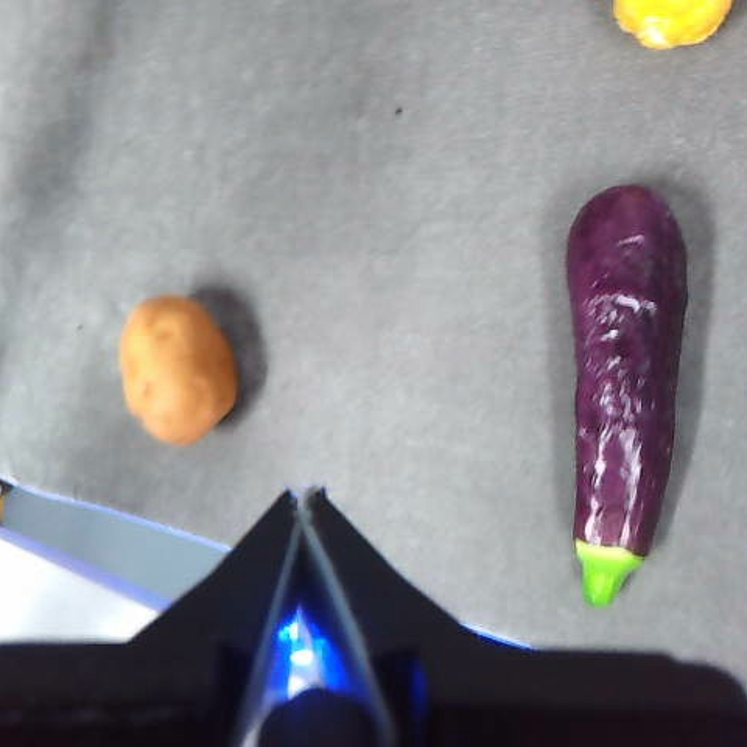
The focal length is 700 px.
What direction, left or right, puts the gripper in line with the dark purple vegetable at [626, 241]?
right
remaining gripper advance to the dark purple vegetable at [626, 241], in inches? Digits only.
6.0
